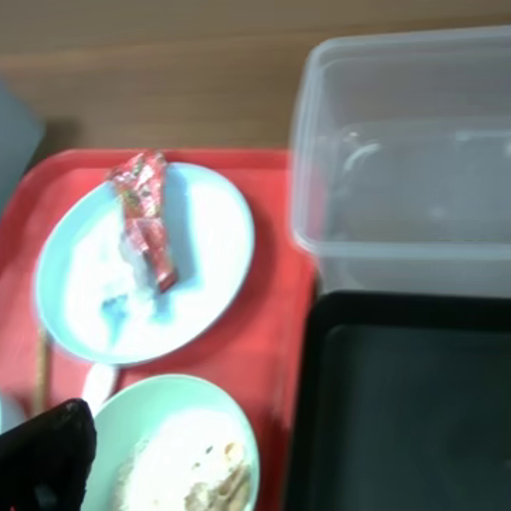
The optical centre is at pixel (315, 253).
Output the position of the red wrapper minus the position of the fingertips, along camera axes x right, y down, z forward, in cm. (-15.6, -10.3, 31.0)
